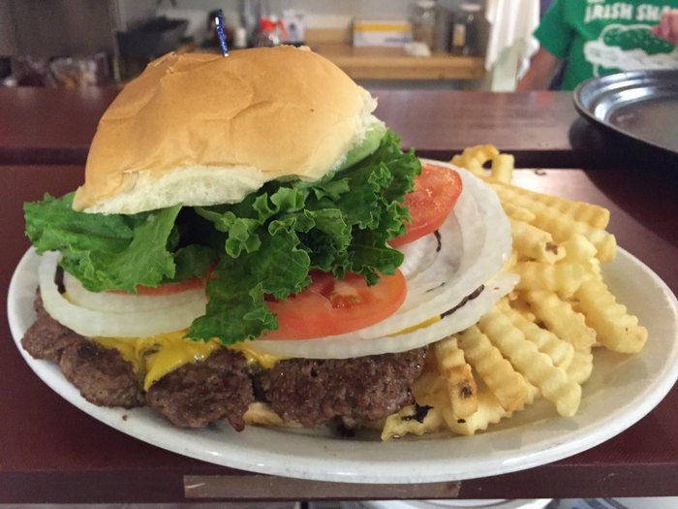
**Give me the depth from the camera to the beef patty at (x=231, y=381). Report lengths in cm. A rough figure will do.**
31 centimetres

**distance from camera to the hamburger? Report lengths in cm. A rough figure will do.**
31 centimetres

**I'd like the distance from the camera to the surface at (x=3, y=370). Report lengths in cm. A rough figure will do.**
33 centimetres

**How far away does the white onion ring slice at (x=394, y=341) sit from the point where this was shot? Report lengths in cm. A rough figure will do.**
31 centimetres

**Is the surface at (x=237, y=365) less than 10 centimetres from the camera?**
No

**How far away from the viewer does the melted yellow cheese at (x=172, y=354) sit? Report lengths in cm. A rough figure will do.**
31 centimetres

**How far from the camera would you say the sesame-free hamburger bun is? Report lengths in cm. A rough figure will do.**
31 centimetres

